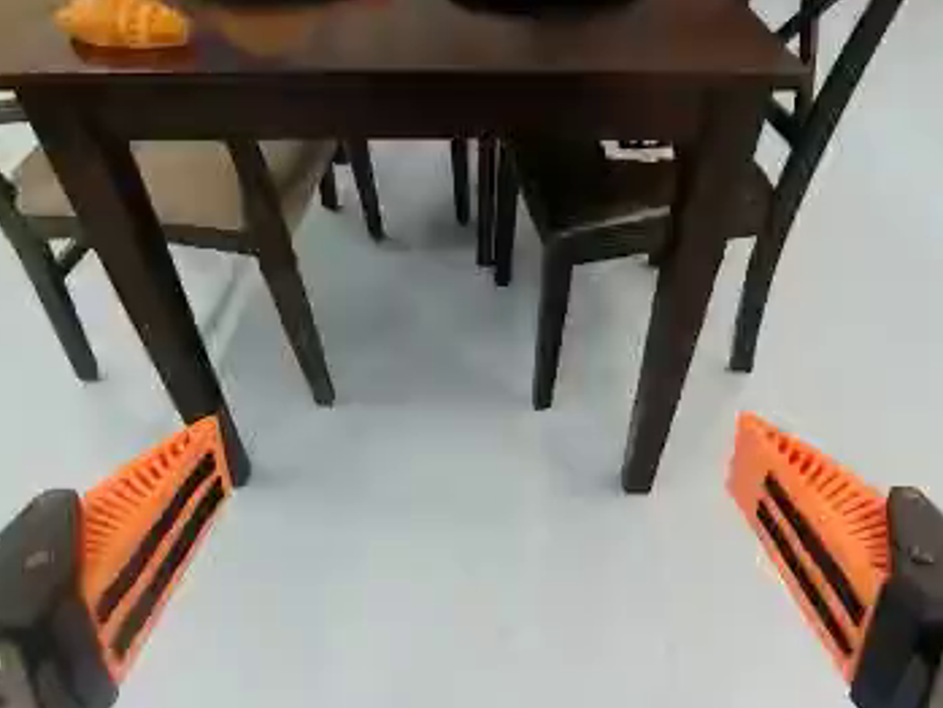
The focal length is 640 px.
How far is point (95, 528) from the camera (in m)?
0.133
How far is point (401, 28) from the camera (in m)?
0.685
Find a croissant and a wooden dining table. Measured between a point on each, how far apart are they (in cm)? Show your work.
Croissant: pixel (128, 22), depth ≈ 62.3 cm
Wooden dining table: pixel (398, 109), depth ≈ 62.5 cm
Difference in the image plane ≈ 27.7 cm
Depth difference = 62.5 − 62.3 = 0.2 cm
Straight-line distance = √(difference in the image plane² + depth difference²) = √(27.7² + 0.2²) = 27.7 cm
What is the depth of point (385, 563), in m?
0.989
